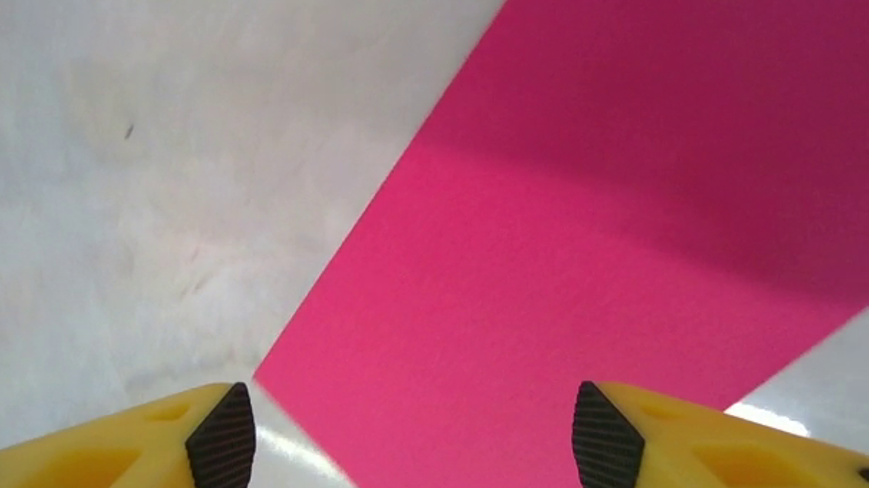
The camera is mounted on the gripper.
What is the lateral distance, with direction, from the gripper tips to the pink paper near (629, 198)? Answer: Right: 4.8 cm.
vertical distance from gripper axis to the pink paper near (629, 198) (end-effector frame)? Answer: Up: 1.8 cm.
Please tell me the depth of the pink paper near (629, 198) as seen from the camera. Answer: 12.4 cm.
